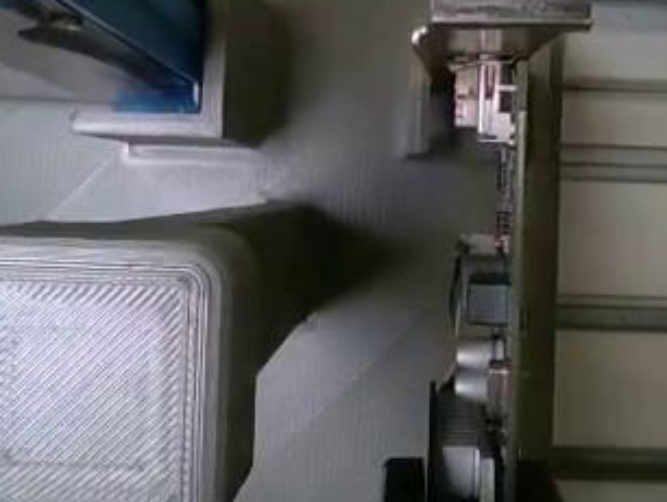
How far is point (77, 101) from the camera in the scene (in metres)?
0.211

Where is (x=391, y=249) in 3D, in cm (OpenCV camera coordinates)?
(1.5, -0.1, 21.8)

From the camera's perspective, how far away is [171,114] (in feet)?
0.609

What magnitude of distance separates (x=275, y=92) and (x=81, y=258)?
14.5 centimetres

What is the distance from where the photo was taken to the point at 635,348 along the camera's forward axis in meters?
0.221

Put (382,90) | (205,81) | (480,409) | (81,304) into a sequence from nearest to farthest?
(81,304), (480,409), (205,81), (382,90)

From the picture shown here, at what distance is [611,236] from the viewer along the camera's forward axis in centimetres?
21.9

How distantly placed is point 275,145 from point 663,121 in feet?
0.331

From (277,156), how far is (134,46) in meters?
0.075

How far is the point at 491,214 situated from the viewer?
0.215 meters

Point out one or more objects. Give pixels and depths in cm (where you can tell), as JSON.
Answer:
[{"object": "grey tray", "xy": [345, 134], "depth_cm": 21.7}, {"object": "gpu", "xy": [530, 265]}]

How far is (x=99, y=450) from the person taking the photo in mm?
79

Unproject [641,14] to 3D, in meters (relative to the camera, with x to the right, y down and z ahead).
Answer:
(0.081, -0.062, 0.214)

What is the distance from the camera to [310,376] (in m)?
0.222

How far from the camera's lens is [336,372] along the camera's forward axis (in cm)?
22.1

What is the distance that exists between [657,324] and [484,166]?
61 millimetres

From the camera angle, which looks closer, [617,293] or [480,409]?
[480,409]

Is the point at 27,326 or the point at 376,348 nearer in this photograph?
the point at 27,326
